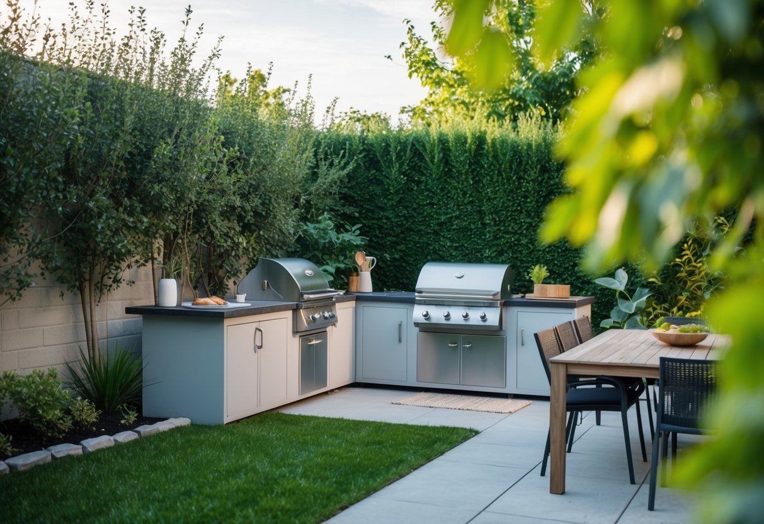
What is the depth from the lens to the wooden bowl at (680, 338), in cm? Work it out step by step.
Edge pixels: (652, 333), (708, 335)
True size parallel to the image plane ~ 35.6 cm
Size in pixels = sqrt((708 - 652)**2 + (335 - 333)**2) = 56 px
Focal length ~ 820 px
Depth = focal length * true size / size in pixels = 820 * 35.6 / 56 = 521.3 cm
